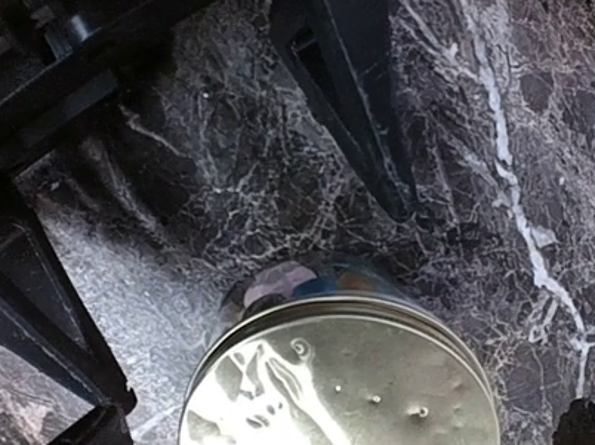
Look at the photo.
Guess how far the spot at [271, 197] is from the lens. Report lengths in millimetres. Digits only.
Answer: 177
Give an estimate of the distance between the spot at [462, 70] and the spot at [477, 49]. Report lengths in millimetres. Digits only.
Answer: 11
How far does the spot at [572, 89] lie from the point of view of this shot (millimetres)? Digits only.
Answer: 181
